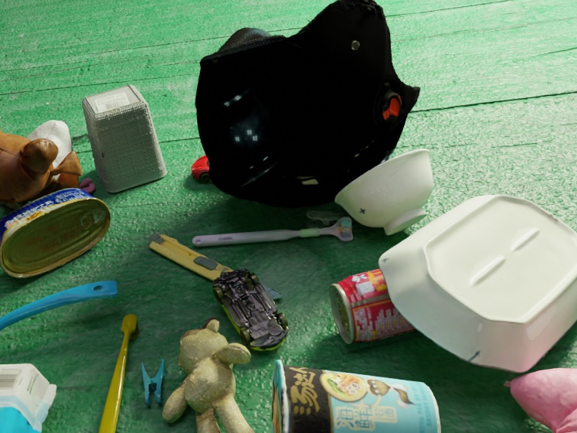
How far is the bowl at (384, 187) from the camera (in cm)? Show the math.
Edges: (337, 204), (428, 150)
Physical size parallel to the image plane ≈ 12.0 cm
Apparent size = sqrt((428 - 337)^2 + (204 - 150)^2) = 106 px
Focal length ≈ 710 px
Distance from the camera = focal length * physical size / apparent size = 710 * 12.0 / 106 = 80.4 cm
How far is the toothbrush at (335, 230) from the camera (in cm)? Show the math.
Edges: (193, 237), (351, 231)
Physical size parallel to the image plane ≈ 18.8 cm
Apparent size = sqrt((351 - 193)^2 + (237 - 231)^2) = 158 px
Distance from the camera = focal length * physical size / apparent size = 710 * 18.8 / 158 = 84.5 cm
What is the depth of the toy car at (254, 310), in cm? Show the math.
Edges: (228, 271), (276, 349)
Physical size parallel to the image plane ≈ 9.4 cm
Apparent size = sqrt((276 - 228)^2 + (349 - 271)^2) = 92 px
Distance from the camera = focal length * physical size / apparent size = 710 * 9.4 / 92 = 72.5 cm
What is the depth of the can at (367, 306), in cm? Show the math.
Edges: (341, 337), (405, 318)
Physical size parallel to the image plane ≈ 6.4 cm
Apparent size = sqrt((405 - 341)^2 + (337 - 318)^2) = 67 px
Distance from the camera = focal length * physical size / apparent size = 710 * 6.4 / 67 = 67.8 cm
